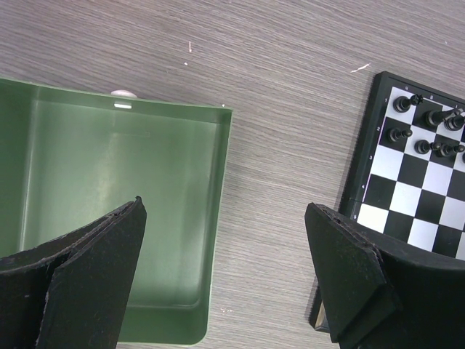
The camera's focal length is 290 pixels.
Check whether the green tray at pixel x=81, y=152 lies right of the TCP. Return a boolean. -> False
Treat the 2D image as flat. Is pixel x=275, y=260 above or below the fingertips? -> Below.
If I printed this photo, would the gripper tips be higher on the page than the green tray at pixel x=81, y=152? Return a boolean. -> False.
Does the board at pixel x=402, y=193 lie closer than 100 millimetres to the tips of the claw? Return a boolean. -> False
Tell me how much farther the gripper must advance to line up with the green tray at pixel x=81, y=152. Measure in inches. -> Roughly 4.3 inches.
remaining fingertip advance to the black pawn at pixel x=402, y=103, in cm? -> Roughly 16.6 centimetres.
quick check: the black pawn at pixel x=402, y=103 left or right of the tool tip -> Right.
